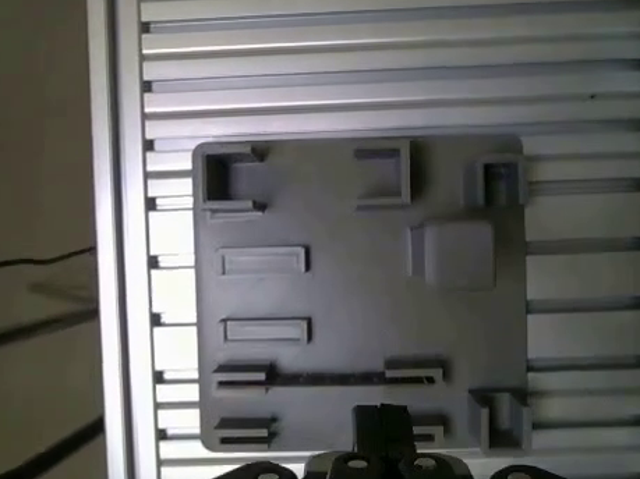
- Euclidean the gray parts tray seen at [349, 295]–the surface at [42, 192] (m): 1.028
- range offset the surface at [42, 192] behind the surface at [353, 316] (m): 0.820
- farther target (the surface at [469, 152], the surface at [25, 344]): surface at [25, 344]
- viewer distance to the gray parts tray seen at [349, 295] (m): 0.360
